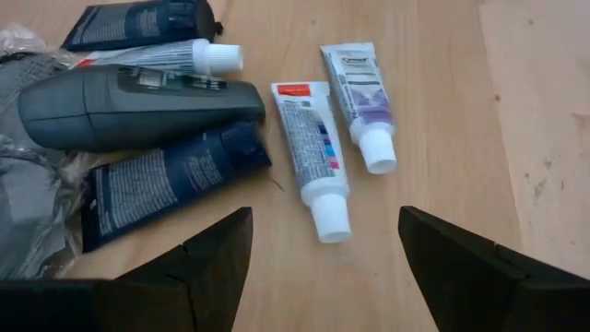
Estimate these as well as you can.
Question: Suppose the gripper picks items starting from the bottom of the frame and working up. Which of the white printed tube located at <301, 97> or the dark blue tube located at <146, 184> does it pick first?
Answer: the dark blue tube

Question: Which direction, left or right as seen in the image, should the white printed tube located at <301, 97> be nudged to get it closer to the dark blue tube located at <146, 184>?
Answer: left

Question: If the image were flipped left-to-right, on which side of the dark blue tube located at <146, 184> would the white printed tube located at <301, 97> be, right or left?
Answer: left

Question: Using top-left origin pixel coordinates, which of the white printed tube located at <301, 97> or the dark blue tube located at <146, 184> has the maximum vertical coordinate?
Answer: the dark blue tube

